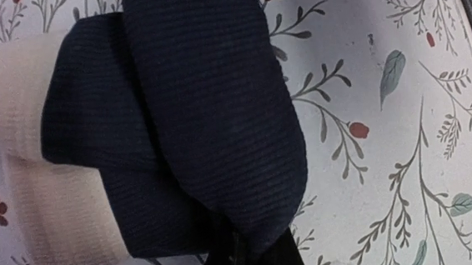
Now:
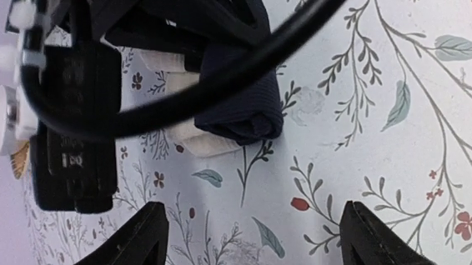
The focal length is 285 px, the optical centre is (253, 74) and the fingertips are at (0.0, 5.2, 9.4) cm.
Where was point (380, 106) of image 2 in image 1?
out of view
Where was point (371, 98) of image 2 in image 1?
[397, 260]
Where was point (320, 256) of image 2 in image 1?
out of view
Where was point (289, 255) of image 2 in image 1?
out of view
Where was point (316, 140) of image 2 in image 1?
out of view
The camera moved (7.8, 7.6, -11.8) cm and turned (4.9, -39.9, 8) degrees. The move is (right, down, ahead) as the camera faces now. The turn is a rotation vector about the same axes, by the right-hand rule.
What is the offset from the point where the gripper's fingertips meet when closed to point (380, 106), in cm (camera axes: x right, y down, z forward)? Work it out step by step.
In image 1: out of view, so can't triangulate
Depth by eye: about 14.2 cm
Right of the camera: about 6.8 cm
Down from the camera: about 1.7 cm
Offset = (right, down, depth) - fingertips = (6.8, 1.7, 14.2) - (0.0, 5.2, 9.4) = (6.8, -3.5, 4.8) cm
Between the fingers? no
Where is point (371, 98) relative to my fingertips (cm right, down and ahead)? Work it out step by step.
In image 1: (397, 260)
Lens distortion: too large to triangulate
Depth by eye: about 14.5 cm
Right of the camera: about 6.4 cm
Down from the camera: about 1.3 cm
Offset = (right, down, depth) - fingertips = (6.4, 1.3, 14.5) - (0.0, 5.2, 9.4) = (6.4, -3.9, 5.1) cm
Between the fingers? no
